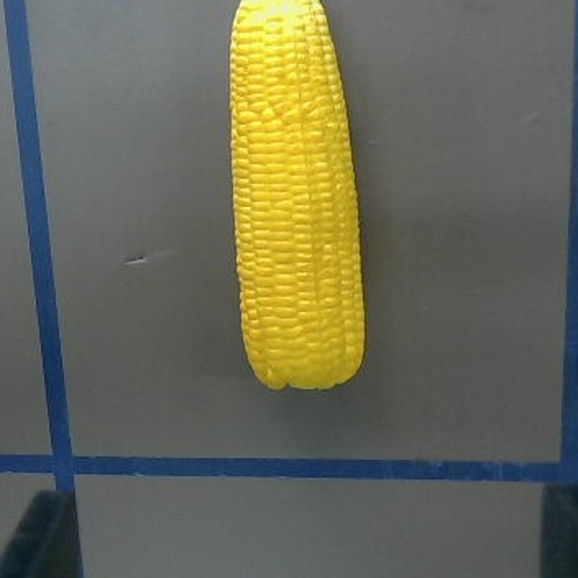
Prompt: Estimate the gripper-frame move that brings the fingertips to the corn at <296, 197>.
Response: 0.7 centimetres to the right / 5.7 centimetres up / 13.3 centimetres forward

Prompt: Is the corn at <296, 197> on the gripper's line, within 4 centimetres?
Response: Nope

